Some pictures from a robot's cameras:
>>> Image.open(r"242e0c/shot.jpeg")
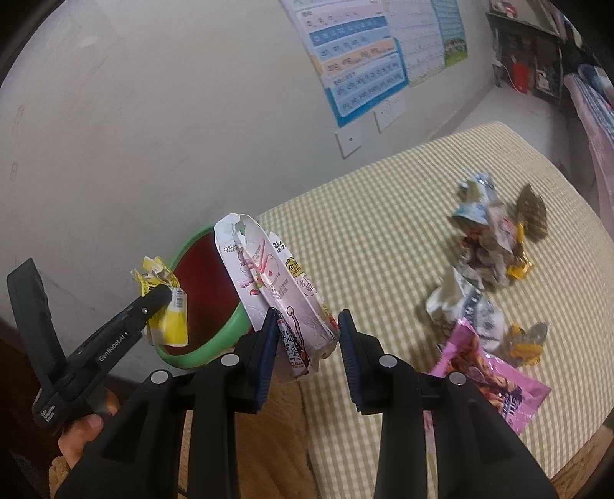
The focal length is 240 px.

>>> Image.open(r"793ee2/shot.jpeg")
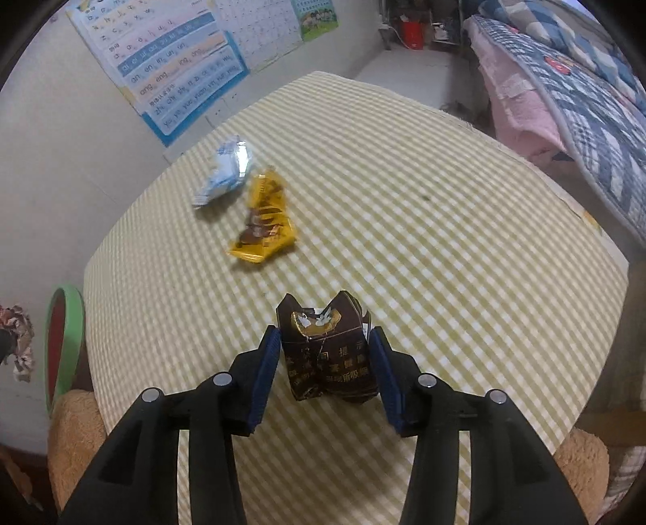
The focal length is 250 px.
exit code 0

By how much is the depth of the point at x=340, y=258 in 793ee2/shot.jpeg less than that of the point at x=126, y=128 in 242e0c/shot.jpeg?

3.8 inches

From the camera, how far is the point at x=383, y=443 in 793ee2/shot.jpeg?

4.9 inches

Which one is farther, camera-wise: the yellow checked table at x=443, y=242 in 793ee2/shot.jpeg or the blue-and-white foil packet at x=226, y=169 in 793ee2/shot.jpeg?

the blue-and-white foil packet

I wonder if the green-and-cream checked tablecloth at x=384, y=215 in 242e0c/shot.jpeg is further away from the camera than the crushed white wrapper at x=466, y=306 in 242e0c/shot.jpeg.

yes

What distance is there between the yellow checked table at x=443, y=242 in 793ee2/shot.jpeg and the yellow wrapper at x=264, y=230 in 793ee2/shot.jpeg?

5.3 inches

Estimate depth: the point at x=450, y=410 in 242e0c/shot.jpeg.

1.9 inches

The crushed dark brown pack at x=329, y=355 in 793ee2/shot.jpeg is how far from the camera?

4.7 inches

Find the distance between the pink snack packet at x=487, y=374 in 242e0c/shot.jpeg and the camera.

4.7 inches

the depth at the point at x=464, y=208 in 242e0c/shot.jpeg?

9.5 inches

